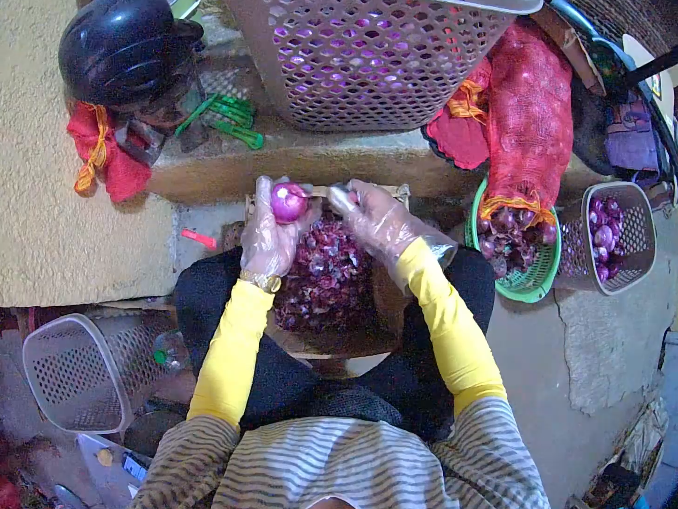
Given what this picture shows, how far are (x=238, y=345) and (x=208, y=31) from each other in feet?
2.649

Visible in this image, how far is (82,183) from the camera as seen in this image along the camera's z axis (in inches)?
15.47

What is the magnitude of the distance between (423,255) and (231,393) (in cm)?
30.6

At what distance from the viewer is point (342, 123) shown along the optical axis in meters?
0.503

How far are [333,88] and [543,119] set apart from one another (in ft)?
1.667

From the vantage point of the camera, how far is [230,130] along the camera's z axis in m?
0.546

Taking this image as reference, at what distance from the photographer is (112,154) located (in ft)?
1.362

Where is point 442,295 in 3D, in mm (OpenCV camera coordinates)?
(132, 51, 346)

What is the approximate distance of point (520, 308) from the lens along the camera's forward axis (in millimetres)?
957

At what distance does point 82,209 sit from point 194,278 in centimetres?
32.4

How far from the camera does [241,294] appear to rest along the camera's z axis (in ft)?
1.190

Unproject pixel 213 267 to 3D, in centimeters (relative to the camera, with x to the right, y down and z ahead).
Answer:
(-29.5, 3.1, 64.0)

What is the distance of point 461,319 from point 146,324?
76.2 centimetres

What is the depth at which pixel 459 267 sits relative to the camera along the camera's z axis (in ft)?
1.360

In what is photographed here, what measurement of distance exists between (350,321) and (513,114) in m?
0.703

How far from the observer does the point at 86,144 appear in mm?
372

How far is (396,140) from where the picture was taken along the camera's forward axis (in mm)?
568

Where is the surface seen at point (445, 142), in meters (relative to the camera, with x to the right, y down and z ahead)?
(0.235, -0.234, 0.558)
